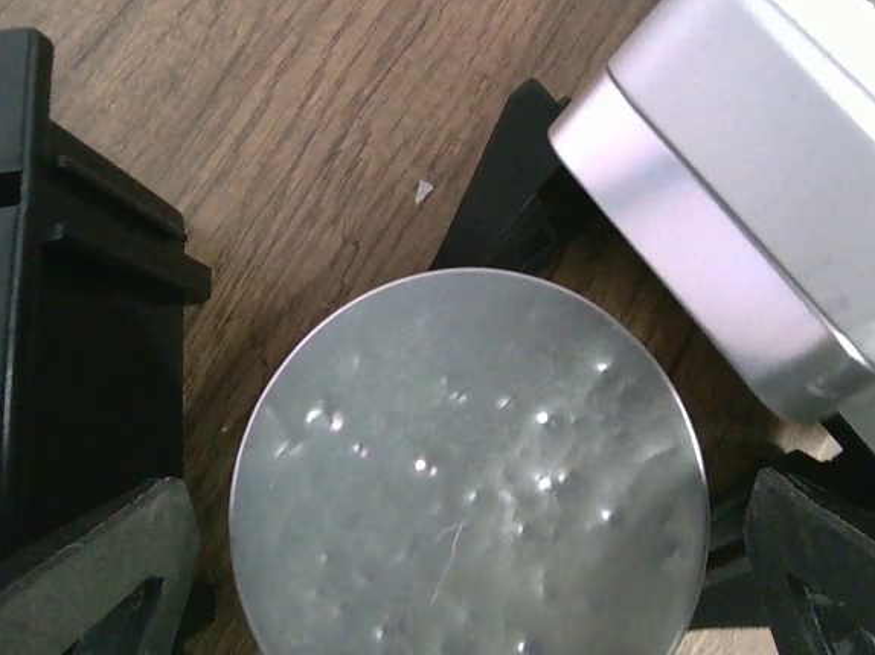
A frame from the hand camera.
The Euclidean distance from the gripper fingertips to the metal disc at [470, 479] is 0.9 cm.
